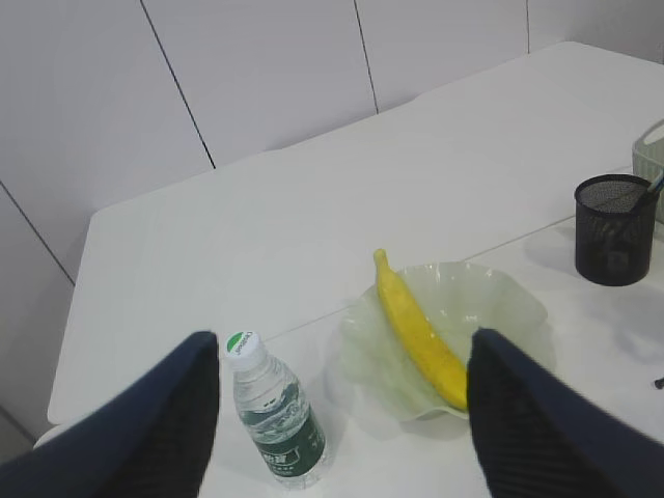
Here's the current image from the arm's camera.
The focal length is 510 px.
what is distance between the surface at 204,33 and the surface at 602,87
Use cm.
77.1
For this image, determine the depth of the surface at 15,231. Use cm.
108.6
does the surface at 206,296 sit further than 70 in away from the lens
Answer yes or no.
no
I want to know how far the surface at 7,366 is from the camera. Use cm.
125.6
